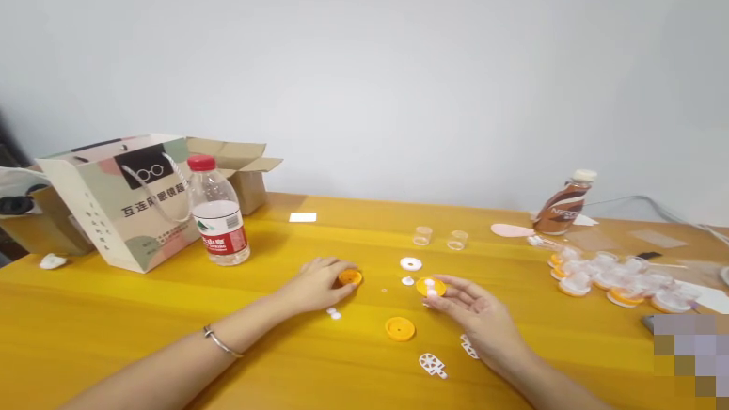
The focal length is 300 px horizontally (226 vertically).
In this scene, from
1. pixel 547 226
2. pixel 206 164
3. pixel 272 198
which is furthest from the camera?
pixel 272 198

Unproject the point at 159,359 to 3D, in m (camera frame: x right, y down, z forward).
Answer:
(-0.181, 0.181, 0.240)

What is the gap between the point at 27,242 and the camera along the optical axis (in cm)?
43.1

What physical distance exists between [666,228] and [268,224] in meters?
0.826

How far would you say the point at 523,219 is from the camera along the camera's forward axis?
2.175 ft

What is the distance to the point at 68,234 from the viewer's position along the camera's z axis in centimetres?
43.3

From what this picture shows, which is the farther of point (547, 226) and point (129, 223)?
point (547, 226)

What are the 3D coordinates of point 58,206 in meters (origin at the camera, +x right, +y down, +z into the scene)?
(-0.456, 0.002, 0.406)

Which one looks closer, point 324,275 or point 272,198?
point 324,275

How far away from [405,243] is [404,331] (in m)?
0.229

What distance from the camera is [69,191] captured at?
1.118 feet

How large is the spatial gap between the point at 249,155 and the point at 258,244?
276 millimetres

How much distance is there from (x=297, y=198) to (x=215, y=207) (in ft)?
1.045

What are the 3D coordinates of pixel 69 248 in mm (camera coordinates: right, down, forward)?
(-491, 97, 450)

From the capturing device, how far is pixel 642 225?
68.0cm

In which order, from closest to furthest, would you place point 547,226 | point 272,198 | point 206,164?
point 206,164
point 547,226
point 272,198

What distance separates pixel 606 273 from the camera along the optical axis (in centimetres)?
46.4

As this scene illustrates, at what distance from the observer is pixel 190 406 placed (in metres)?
0.257

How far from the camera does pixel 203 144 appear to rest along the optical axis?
65.0 centimetres

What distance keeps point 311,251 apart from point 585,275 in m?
0.407

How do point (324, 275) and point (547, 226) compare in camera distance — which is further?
point (547, 226)

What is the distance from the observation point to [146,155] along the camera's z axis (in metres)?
0.388

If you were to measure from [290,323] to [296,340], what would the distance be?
1.23 inches
